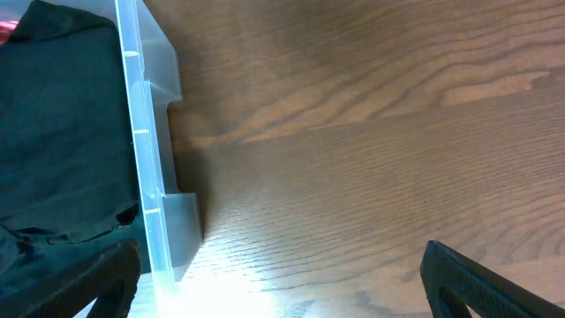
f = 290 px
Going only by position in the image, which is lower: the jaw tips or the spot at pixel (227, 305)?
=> In the image, the spot at pixel (227, 305) appears lower than the jaw tips.
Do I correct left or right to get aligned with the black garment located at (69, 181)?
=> left
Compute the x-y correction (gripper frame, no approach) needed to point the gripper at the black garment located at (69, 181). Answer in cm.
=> It's 17.6 cm to the left and 4.5 cm down in the gripper's frame.
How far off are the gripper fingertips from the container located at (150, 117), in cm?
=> That's about 14.2 cm.
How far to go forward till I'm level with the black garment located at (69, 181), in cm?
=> The black garment located at (69, 181): 13.3 cm.
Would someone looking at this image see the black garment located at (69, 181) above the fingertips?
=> Yes.
